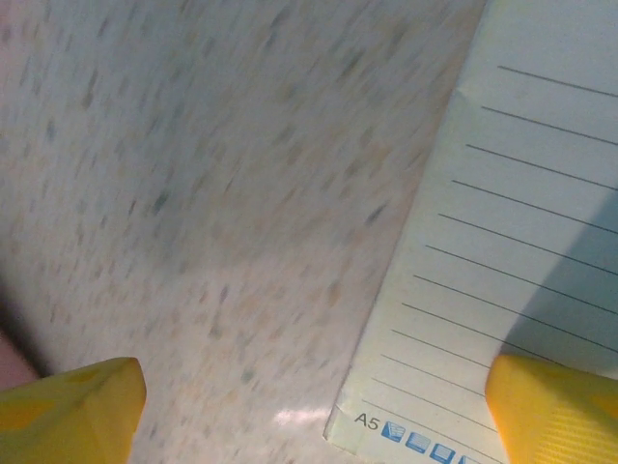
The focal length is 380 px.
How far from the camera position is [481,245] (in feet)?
0.285

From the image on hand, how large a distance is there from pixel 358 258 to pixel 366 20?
0.182 ft

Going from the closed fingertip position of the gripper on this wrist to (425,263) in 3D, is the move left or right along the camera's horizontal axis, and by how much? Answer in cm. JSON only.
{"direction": "right", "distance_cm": 2.7}

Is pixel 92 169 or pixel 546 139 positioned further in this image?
pixel 92 169

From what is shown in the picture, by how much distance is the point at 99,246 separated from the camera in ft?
0.421

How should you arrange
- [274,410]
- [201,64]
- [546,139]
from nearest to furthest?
[546,139], [201,64], [274,410]

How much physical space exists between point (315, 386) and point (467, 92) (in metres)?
0.088

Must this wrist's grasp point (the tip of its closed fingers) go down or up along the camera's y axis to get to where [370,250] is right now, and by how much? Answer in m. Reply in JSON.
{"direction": "up", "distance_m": 0.031}

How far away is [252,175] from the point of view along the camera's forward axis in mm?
102

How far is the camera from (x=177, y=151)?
109 millimetres

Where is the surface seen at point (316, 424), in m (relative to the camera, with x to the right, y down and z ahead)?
(0.002, 0.058, 0.116)

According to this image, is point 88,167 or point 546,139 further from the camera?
point 88,167

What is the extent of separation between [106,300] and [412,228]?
4.28 inches

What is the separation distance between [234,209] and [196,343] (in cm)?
4.9

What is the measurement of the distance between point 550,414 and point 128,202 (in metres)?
0.122

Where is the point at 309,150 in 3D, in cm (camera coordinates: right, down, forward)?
(0.0, -2.1, 9.5)

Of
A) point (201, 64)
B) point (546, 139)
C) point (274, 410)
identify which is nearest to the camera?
point (546, 139)

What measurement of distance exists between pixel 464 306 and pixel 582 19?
2.49 inches

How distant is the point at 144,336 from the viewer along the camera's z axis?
0.132m

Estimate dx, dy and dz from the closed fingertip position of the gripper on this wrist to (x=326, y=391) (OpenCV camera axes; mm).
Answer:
(3, 11, 18)

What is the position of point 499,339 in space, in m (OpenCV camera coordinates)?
(0.046, 0.025, 0.091)

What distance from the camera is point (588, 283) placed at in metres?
0.081

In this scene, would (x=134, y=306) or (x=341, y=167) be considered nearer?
(x=341, y=167)

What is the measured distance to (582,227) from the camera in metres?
0.079

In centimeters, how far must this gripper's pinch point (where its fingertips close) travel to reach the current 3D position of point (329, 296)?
2.1

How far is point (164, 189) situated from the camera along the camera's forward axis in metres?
0.113

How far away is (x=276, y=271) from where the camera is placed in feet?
0.351
